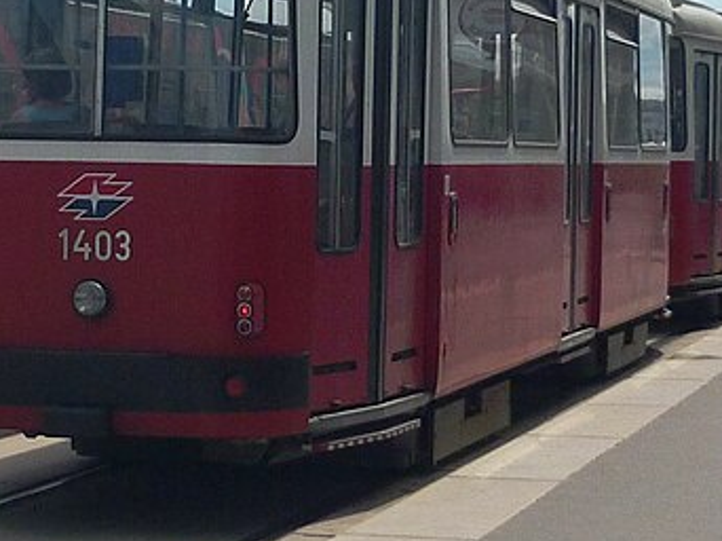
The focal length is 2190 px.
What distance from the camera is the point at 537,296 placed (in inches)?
532

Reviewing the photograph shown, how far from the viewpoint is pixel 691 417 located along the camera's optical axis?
44.4 feet

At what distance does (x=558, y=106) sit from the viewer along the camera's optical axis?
13874 millimetres

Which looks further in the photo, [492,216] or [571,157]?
[571,157]

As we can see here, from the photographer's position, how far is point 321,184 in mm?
10003

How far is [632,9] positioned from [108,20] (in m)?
7.59

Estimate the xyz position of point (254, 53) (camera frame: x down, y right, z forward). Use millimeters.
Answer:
(-961, -473, 9693)

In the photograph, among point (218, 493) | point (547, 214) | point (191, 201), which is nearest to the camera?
point (191, 201)

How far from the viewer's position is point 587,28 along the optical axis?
14.9 meters

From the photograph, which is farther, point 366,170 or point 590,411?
point 590,411

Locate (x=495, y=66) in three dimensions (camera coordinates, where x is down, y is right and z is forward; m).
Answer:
(-1.13, 0.74, 12.13)

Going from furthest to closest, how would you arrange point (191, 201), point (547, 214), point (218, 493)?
point (547, 214) → point (218, 493) → point (191, 201)

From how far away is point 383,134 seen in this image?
1047 centimetres

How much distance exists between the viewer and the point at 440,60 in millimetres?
11009

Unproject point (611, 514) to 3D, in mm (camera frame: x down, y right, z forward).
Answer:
(1069, 1097, 9761)

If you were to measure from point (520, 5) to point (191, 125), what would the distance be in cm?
366

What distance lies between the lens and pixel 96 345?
978cm

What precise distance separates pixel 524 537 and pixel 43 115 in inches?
113

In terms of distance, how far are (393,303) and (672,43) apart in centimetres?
1046

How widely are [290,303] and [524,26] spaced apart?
12.1ft

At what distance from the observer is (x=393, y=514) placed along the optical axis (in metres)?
10.5

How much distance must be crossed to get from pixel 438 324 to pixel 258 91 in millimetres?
1982
